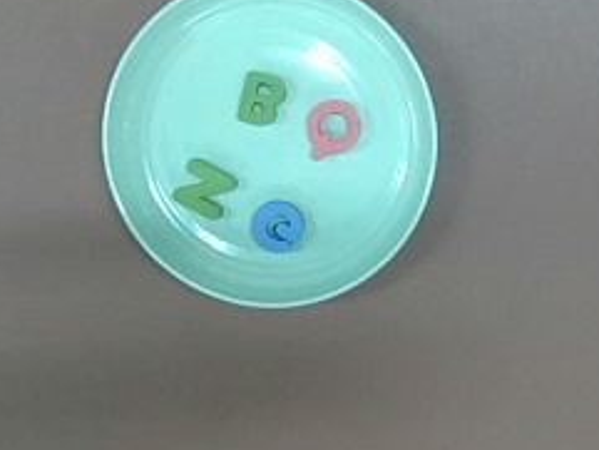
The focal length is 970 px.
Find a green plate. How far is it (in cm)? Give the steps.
Position in the image: (267, 105)
Edge pixels: (103, 140), (436, 140)
Apparent span = 436 − 103 = 333 px
True span ≈ 19.8 cm
Distance = focal length × true span / apparent span = 970 × 19.8 / 333 = 57.7 cm
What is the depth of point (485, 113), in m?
0.591
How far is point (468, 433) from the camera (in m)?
0.626
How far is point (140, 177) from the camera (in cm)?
58.3
